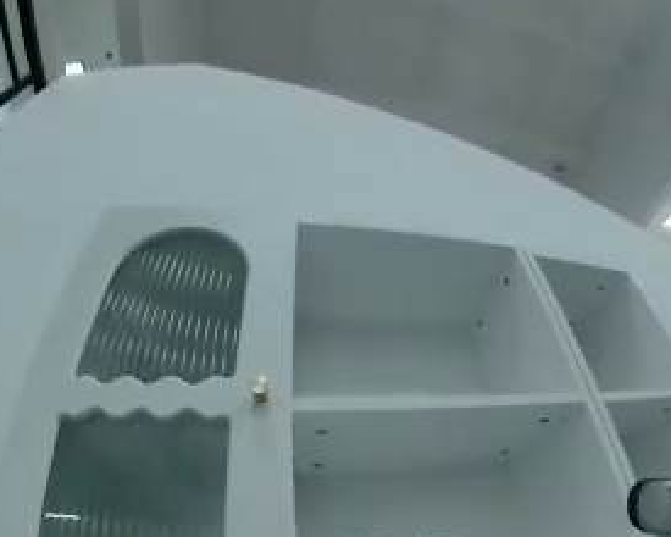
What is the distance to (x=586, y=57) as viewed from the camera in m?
3.99

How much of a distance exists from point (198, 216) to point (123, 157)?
0.93 metres

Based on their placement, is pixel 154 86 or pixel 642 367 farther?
pixel 154 86

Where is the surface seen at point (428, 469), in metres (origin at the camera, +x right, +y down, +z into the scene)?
(0.149, 0.337, 0.540)

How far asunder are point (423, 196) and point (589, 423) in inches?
37.90

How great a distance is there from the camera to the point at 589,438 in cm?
38.2

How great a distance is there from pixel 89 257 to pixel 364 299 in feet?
1.54

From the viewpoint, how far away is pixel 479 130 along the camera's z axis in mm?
4906

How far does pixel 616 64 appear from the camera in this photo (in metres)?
3.94

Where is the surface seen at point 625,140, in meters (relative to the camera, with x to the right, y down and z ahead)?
(4.052, -2.124, 4.395)

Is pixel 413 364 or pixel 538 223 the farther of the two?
pixel 538 223

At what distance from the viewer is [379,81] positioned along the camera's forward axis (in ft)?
15.18

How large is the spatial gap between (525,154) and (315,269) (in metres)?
5.49

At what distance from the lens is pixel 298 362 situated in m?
0.69

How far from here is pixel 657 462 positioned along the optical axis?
1.531ft

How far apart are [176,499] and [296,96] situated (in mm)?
1906

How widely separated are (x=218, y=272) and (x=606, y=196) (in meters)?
6.36

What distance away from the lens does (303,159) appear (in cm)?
133.5

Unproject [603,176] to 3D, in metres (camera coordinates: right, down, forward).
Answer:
(4.056, -1.653, 4.897)

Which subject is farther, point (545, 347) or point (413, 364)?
point (413, 364)

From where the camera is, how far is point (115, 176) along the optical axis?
1.16 meters

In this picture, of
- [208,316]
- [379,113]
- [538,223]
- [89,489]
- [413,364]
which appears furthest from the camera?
[379,113]

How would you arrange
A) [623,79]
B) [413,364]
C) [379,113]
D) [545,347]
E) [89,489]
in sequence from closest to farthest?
[89,489] → [545,347] → [413,364] → [379,113] → [623,79]
